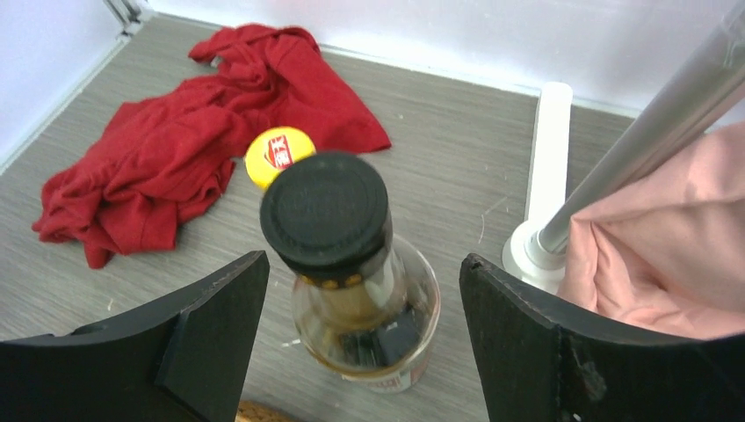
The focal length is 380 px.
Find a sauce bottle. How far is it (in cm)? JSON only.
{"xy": [365, 290], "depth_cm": 10.7}
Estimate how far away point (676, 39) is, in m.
0.335
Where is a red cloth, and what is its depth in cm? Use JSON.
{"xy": [148, 179], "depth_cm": 36.3}
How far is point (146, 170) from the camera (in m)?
0.362
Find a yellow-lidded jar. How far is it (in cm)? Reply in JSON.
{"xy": [283, 145], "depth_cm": 17.5}
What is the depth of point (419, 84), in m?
0.437
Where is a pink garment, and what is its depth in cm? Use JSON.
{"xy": [655, 251], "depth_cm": 19.1}
